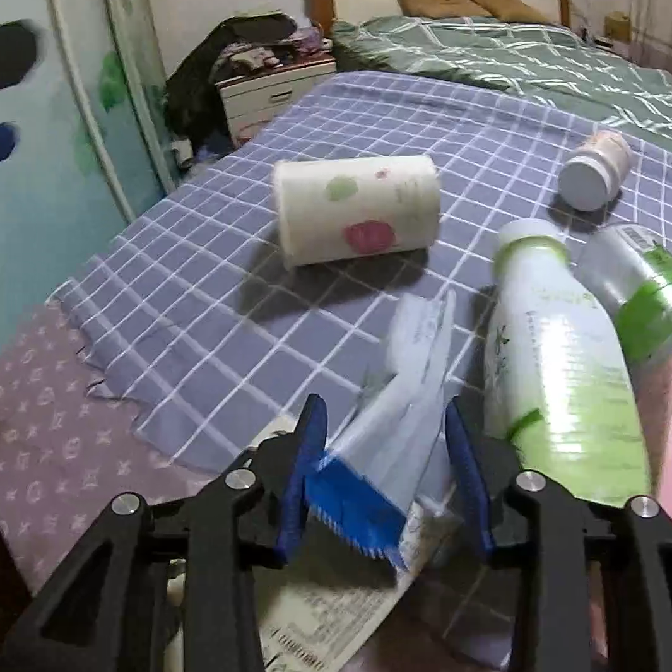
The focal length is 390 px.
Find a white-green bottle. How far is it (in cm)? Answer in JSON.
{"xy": [560, 367], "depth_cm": 11.4}
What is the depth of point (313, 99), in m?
0.429
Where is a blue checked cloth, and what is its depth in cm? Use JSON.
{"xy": [200, 304], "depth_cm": 21.0}
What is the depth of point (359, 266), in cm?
22.5
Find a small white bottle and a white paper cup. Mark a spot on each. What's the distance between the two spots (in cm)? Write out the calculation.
Small white bottle: at (595, 168), depth ≈ 23.0 cm
White paper cup: at (356, 211), depth ≈ 18.9 cm
Gap in the image plane ≈ 16.9 cm
Depth gap = 23.0 - 18.9 = 4.1 cm
Straight-line distance = √(gap in the image plane² + depth gap²) = √(16.9² + 4.1²) = 17.4 cm
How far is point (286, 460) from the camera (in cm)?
8.4
